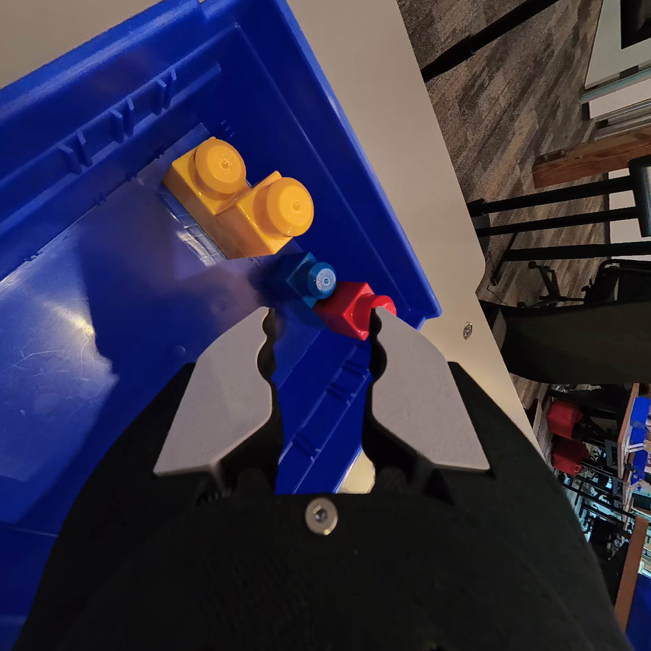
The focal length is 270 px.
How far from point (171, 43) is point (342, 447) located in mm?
217

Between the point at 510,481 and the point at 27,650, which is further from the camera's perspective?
the point at 510,481

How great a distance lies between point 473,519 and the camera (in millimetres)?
50

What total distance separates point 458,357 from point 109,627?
563 millimetres

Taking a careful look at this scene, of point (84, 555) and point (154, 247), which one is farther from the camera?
point (154, 247)

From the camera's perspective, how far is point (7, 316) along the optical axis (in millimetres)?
146

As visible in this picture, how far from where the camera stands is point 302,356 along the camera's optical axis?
26.4 cm

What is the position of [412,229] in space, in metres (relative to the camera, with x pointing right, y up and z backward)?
(0.108, 0.120, -0.340)

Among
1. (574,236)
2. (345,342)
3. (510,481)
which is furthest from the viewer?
(574,236)

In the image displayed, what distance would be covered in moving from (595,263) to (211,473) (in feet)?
18.338

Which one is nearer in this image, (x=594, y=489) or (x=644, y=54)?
(x=644, y=54)

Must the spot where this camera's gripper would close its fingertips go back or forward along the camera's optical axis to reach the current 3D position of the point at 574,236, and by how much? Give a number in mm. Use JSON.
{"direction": "forward", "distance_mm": 3056}

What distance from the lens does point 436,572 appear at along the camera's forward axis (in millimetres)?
43

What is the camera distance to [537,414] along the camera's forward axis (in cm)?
111.0

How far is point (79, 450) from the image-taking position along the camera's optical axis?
17.4cm

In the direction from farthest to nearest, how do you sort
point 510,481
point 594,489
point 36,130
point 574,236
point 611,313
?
point 594,489 → point 574,236 → point 611,313 → point 36,130 → point 510,481

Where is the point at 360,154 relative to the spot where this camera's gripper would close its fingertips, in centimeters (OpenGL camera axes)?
(2.0, 8.5, -0.1)

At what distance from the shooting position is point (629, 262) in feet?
6.889

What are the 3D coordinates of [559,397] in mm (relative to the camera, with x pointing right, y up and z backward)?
(2760, -845, -3220)

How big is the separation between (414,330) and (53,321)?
19.8 cm

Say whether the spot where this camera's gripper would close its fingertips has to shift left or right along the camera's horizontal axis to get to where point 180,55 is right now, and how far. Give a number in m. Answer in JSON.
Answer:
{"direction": "left", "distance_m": 0.057}

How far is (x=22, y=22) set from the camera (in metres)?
0.135

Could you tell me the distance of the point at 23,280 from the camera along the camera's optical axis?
0.147m

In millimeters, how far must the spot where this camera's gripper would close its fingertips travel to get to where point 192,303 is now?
111

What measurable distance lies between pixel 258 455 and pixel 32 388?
0.173m

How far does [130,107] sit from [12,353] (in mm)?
145

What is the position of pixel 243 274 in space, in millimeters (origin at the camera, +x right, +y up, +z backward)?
(-66, 41, -219)
